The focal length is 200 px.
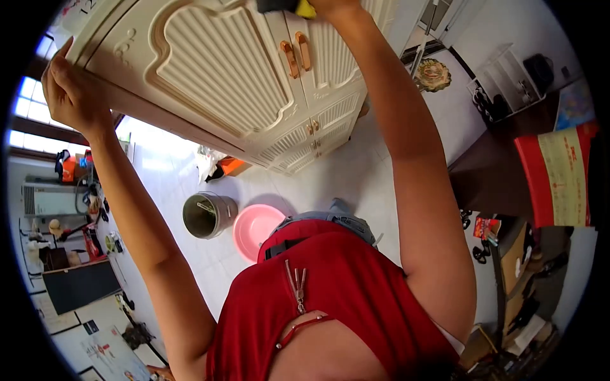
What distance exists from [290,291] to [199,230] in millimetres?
1242

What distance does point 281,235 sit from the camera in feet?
1.370

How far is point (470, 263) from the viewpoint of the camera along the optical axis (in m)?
0.148

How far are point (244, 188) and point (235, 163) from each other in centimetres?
23.2

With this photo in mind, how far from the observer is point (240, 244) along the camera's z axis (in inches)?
52.48

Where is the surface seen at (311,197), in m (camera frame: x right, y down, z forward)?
(0.040, 0.129, 1.426)

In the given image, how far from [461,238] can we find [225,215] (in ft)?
4.277

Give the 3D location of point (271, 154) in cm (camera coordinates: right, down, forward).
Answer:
(-13.3, -9.9, 74.0)

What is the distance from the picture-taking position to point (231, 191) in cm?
151.8

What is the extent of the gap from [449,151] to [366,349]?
5.370 ft

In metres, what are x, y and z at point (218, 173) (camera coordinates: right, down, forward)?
(-0.685, -0.052, 1.433)

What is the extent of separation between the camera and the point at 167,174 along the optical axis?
5.122 ft

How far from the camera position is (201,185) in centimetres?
150.6

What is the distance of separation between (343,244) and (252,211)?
1215mm

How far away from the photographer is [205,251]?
58.23 inches

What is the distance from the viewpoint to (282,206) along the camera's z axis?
1.454 metres

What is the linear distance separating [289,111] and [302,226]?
0.963 feet

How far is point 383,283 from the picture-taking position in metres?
0.191
